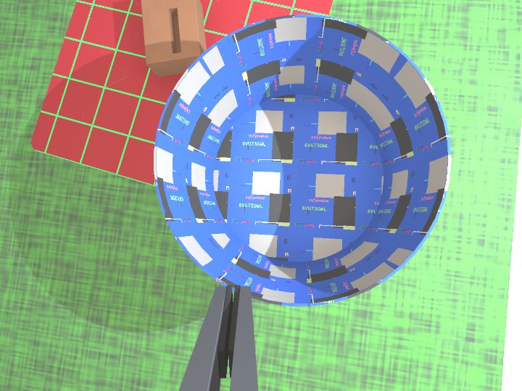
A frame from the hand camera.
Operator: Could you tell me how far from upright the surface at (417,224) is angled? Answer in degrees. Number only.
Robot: 3
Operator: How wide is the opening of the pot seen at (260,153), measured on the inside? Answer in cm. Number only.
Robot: 21
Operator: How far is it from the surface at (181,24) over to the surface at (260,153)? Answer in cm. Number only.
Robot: 16
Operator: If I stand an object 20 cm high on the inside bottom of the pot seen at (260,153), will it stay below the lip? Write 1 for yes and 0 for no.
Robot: 0
